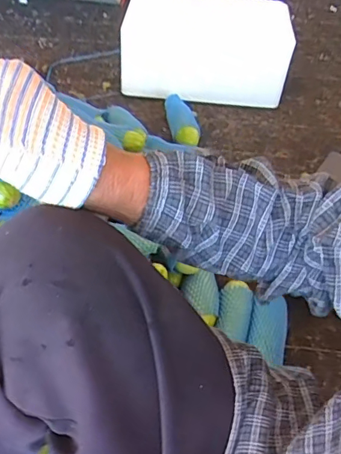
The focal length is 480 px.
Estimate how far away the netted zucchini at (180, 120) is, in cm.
129.7
